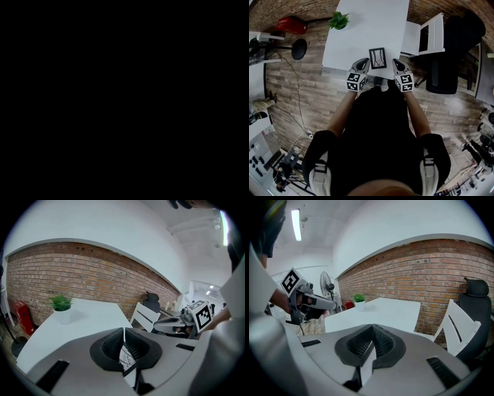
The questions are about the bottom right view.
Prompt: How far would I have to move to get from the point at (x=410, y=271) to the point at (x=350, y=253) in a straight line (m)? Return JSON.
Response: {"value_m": 1.236}

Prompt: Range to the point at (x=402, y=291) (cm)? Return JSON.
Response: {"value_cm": 68.1}

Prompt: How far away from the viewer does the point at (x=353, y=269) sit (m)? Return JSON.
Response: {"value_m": 1.337}

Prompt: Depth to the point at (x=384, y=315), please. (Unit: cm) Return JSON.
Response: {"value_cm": 42.7}

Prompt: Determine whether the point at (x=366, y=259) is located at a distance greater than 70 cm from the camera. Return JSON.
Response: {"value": true}

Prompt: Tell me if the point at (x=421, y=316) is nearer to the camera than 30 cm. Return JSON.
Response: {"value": false}

